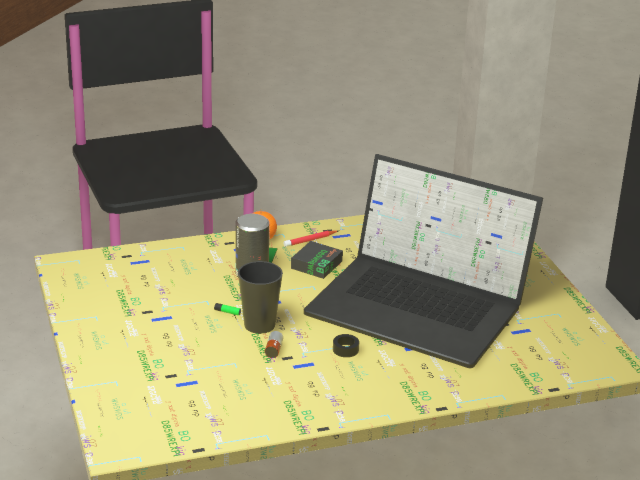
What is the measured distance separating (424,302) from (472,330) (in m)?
0.124

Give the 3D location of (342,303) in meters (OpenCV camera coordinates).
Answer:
(0.043, 0.121, 2.559)

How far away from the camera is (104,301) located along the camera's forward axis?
2560 mm

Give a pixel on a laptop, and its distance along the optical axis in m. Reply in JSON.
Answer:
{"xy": [434, 262], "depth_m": 2.639}

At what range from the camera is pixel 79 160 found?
3.794 metres

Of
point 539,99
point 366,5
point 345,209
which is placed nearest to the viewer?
point 539,99

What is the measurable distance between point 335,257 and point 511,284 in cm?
35.5

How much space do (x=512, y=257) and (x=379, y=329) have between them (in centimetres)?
29.9

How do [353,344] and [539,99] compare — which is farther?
[539,99]

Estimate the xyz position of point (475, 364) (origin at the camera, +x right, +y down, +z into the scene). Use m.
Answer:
(0.279, 0.223, 2.412)

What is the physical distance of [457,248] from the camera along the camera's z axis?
2612 millimetres

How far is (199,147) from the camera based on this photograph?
12.732 feet

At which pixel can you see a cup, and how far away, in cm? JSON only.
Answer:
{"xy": [260, 295], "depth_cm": 242.9}

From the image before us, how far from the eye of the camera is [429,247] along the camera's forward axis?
8.656 ft

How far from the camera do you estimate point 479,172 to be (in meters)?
3.779

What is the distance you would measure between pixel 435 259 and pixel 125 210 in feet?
3.960

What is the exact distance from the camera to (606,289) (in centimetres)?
415.4

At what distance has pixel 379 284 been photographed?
2.621 m

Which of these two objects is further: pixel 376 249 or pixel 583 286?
pixel 583 286
